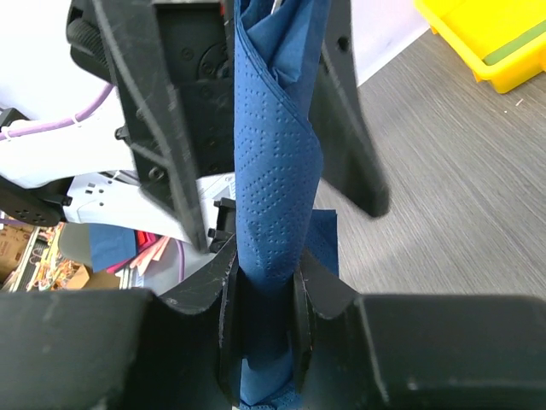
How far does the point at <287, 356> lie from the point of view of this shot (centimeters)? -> 11.9 cm
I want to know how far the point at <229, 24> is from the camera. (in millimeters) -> 159 mm
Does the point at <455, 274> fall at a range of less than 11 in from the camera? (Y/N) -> N
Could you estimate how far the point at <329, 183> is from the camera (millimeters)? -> 160 mm
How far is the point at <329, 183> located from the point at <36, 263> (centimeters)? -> 402.0 cm
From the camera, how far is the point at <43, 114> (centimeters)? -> 63.7 cm
